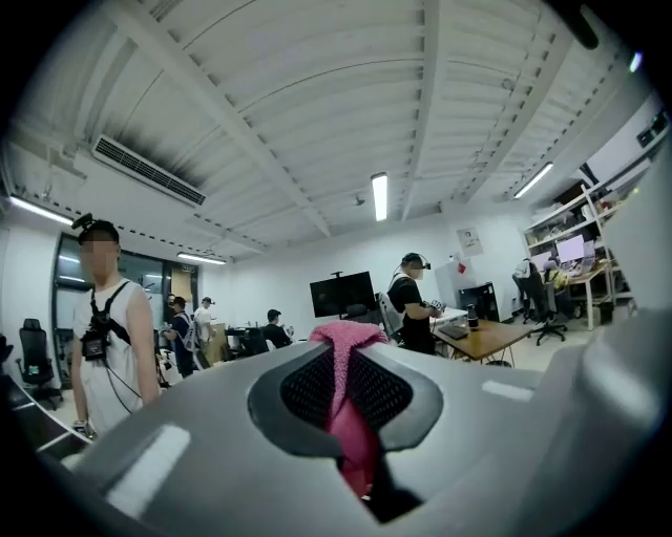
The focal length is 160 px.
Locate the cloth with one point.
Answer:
(352, 421)

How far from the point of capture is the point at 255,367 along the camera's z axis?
0.061 m

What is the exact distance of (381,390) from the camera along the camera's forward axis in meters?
0.063

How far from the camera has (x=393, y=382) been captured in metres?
0.057
